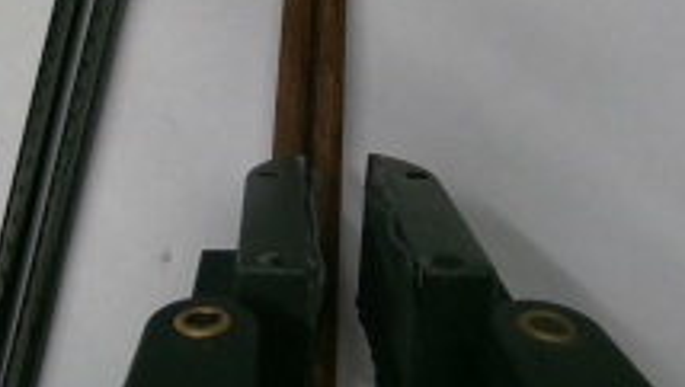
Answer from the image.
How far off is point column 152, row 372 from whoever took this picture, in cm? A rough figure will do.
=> Approx. 6 cm.
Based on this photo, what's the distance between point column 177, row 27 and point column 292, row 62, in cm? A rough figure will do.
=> Approx. 2 cm.
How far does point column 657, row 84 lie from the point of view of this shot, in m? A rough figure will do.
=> Approx. 0.12 m.
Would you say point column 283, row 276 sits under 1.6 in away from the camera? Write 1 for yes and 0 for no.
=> 0
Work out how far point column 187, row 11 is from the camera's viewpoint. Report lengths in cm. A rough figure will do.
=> Approx. 12 cm.
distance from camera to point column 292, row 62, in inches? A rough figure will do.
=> Approx. 5 in.
